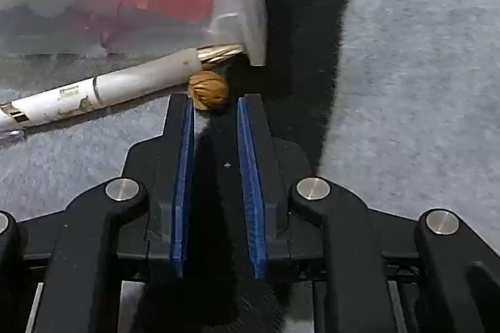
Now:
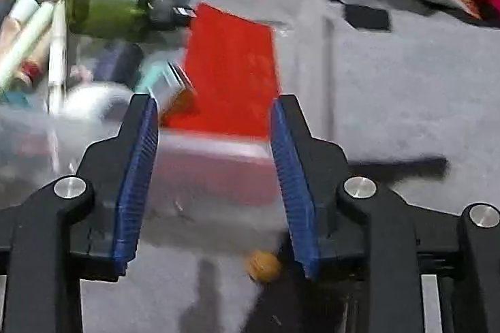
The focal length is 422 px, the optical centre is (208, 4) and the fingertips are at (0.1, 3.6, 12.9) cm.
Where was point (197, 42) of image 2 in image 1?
out of view
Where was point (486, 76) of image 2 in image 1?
out of view
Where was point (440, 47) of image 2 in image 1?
out of view
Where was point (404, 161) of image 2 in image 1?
out of view
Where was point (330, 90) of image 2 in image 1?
out of view
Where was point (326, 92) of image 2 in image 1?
out of view
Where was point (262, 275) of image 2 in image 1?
[208, 102]
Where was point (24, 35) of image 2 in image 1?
out of view
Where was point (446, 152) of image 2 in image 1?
out of view
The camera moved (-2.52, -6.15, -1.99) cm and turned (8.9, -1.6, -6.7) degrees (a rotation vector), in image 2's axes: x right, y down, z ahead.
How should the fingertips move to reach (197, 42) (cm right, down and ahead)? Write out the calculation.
Same point in image 1: out of view, so can't triangulate
Depth: about 23.7 cm
Right of the camera = (x - centre x) * depth / focal length = (197 - 208) * 23.7 / 422 = -0.6 cm
Down from the camera = (y - centre y) * depth / focal length = (42 - 4) * 23.7 / 422 = 2.1 cm
From the fingertips = (right, down, depth) - fingertips = (-0.6, 2.1, 23.7) - (0.1, 3.6, 12.9) = (-0.7, -1.5, 10.8) cm
Is that point where the fingertips would close? no
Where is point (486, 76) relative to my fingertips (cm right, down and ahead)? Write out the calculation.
Same point in image 1: out of view, so can't triangulate
Depth: about 21.8 cm
Right of the camera: about 17.3 cm
Down from the camera: about 4.5 cm
From the fingertips = (right, down, depth) - fingertips = (17.3, 4.5, 21.8) - (0.1, 3.6, 12.9) = (17.2, 0.9, 8.9) cm
Is that point where the fingertips would close? no
